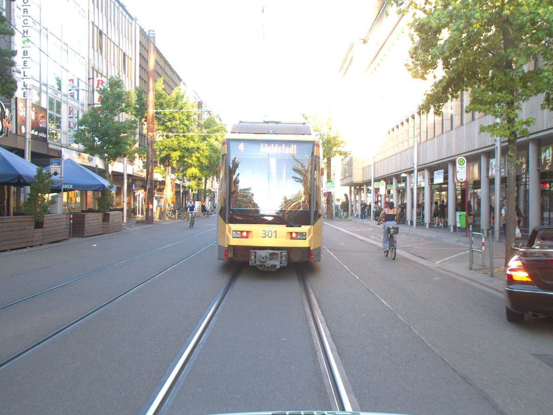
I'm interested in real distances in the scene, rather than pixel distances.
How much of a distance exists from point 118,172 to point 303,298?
32682 millimetres

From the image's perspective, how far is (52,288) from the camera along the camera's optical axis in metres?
10.2

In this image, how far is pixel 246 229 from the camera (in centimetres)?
1134

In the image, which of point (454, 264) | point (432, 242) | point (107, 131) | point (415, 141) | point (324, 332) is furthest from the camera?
point (415, 141)

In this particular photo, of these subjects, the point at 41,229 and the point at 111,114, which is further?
the point at 111,114

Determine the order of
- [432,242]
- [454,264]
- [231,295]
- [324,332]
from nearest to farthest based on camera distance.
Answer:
[324,332] → [231,295] → [454,264] → [432,242]

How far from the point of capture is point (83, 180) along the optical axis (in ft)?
86.0

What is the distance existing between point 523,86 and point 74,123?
2955cm

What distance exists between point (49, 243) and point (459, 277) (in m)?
14.4

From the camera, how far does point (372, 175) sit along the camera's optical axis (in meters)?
53.4

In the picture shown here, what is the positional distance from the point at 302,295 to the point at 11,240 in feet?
39.2

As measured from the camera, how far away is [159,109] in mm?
44505

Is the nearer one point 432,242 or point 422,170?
point 432,242

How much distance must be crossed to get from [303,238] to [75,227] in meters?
15.5

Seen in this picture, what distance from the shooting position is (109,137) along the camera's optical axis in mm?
30253

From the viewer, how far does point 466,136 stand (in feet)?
91.0

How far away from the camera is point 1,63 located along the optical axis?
15.6m

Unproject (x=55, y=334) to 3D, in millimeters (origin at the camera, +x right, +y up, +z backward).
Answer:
(-2603, -1424, -6628)

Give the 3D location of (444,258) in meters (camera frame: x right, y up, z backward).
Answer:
(5.13, -1.50, -16.98)

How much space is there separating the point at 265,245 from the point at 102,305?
363 cm

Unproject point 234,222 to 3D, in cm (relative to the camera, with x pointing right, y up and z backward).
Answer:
(-87, -29, -1162)

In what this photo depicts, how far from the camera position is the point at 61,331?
6.82m

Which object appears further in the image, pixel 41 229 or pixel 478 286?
pixel 41 229
